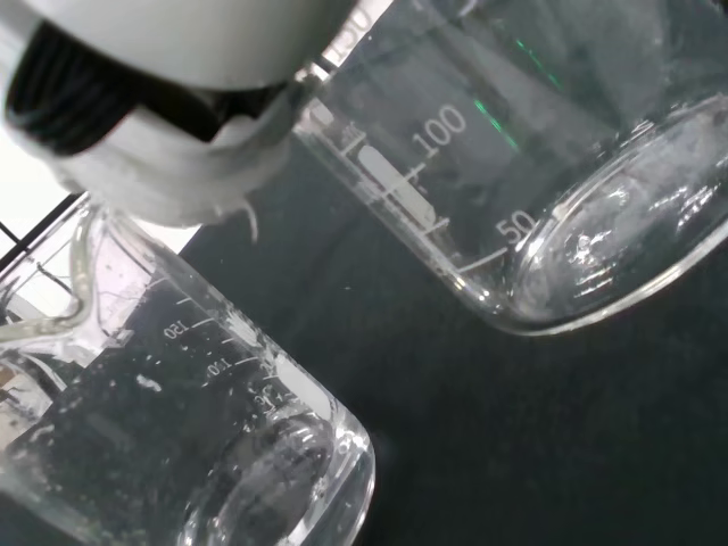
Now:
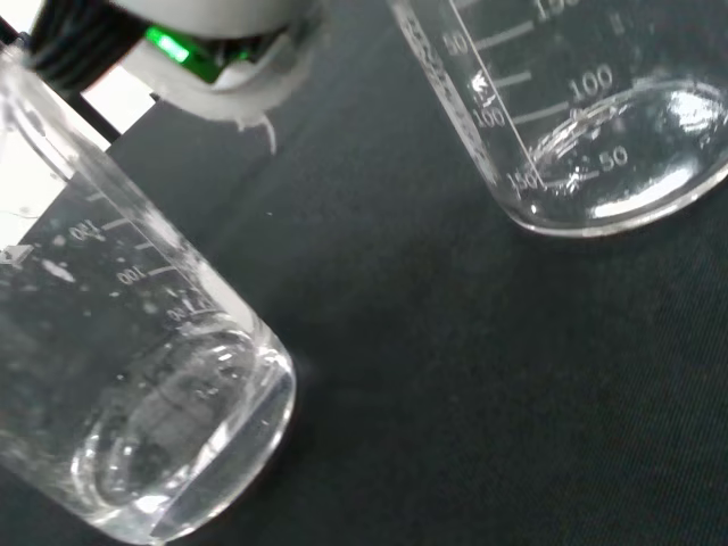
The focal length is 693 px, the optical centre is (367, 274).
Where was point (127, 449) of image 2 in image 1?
[221, 532]
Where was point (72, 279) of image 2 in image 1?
[165, 375]
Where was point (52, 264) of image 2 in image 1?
[148, 363]
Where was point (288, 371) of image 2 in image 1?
[365, 450]
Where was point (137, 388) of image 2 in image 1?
[230, 471]
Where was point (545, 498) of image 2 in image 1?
out of view
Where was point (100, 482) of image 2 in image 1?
out of view
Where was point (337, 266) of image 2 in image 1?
[412, 340]
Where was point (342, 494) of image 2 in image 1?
out of view
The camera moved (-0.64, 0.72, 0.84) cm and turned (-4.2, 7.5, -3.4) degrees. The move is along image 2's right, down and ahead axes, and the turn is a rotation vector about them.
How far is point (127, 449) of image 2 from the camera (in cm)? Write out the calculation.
Same point in image 1: (221, 532)
Lens distortion: small
Corrected for the turn = (221, 532) rotated by (4.2, -7.5, 3.4) degrees = (114, 472)
Shift in y = 472 - 449 = 23 px
Pixels from centre = 472 - 274 = 198 px
Depth = (focal length * move down - pixels from centre * move ahead) / shift = (693 * 0.72 - 198 * 0.84) / 23 = (498.96 - 166.32) / 23 = 332.64 / 23 = 14.5 cm
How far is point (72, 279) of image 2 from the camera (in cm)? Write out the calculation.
Same point in image 1: (165, 375)
Lens distortion: small
Corrected for the turn = (165, 375) rotated by (4.2, -7.5, 3.4) degrees = (60, 312)
Shift in y = 312 - 279 = 33 px
Pixels from centre = 312 - 274 = 38 px
Depth = (focal length * move down - pixels from centre * move ahead) / shift = (693 * 0.72 - 38 * 0.84) / 33 = (498.96 - 31.92) / 33 = 467.04 / 33 = 14.2 cm
